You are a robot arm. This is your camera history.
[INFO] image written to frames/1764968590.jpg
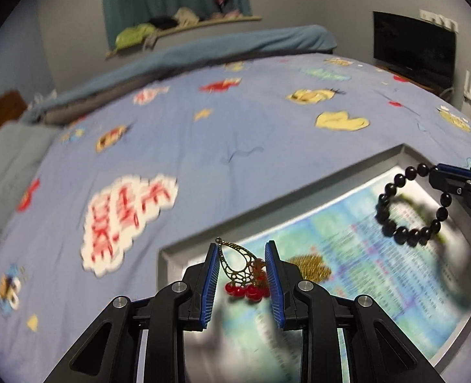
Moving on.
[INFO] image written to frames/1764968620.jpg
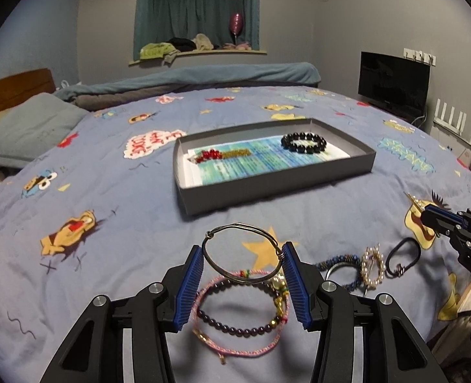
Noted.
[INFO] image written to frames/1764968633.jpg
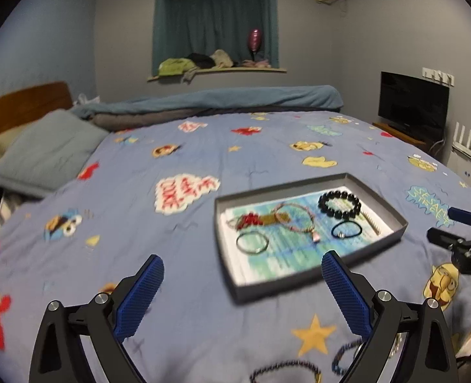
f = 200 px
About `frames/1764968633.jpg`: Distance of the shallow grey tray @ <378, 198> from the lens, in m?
roughly 0.311 meters
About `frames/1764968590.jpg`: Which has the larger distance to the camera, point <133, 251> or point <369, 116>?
point <369, 116>
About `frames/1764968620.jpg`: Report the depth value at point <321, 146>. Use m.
roughly 0.336 meters
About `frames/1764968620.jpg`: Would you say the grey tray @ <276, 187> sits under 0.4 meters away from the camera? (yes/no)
yes
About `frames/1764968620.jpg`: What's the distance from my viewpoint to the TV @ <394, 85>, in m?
roughly 1.033 meters
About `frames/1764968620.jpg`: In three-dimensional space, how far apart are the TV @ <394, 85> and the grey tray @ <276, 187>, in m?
roughly 1.680 meters
